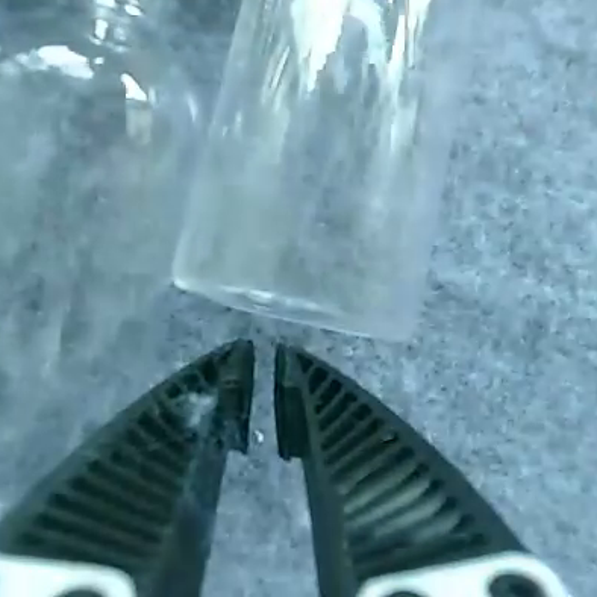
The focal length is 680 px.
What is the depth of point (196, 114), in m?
0.139
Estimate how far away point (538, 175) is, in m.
0.142
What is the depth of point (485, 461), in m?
0.134
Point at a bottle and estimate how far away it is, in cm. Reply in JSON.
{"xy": [314, 203], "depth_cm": 13.8}
